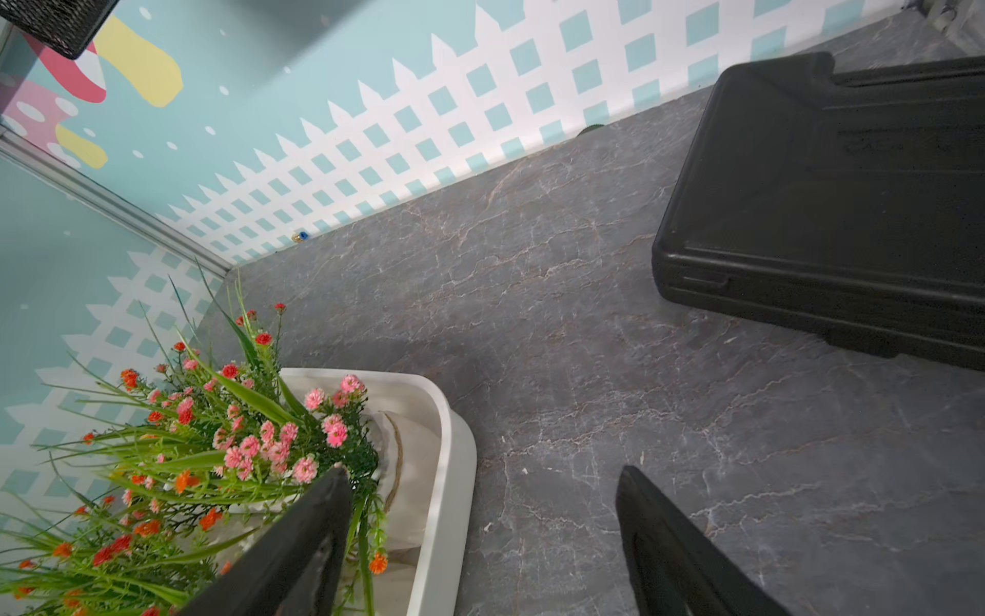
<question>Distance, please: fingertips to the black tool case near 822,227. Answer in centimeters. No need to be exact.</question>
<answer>I'd put it at 23 cm.</answer>
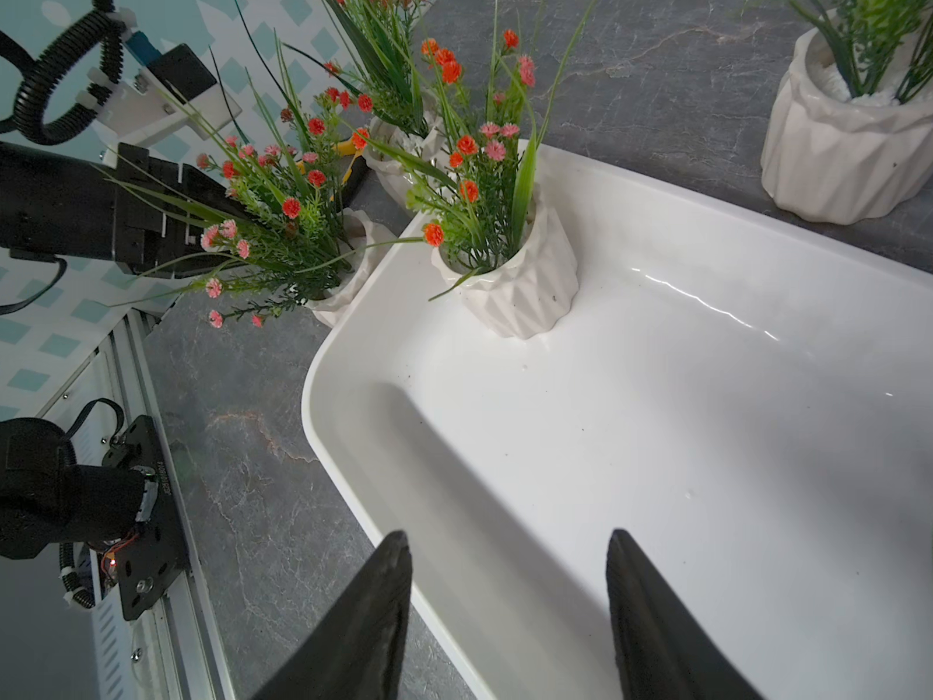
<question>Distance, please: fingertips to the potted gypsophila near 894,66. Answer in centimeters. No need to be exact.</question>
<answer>I'd put it at 29 cm.</answer>
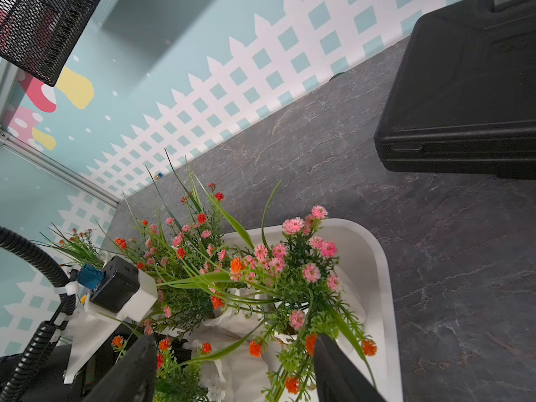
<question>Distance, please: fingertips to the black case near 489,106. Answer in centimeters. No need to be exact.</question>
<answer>I'd put it at 28 cm.</answer>
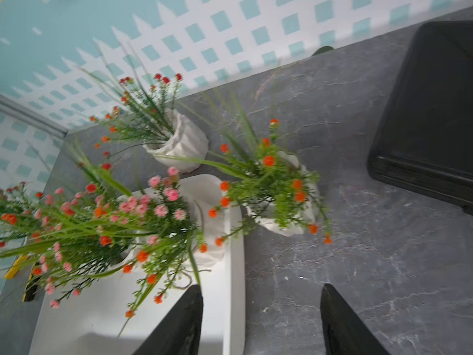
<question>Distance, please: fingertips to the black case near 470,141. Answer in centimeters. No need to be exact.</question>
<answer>I'd put it at 24 cm.</answer>
